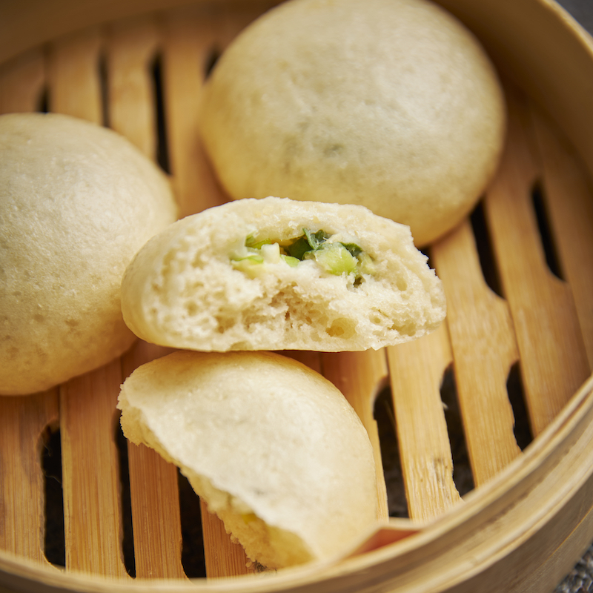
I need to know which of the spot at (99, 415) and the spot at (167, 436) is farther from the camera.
spot at (99, 415)
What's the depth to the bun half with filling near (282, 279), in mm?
197
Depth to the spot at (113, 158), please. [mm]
224
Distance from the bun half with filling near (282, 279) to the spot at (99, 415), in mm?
64
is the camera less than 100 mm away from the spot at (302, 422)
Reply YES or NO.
NO
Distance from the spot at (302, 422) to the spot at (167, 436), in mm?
30
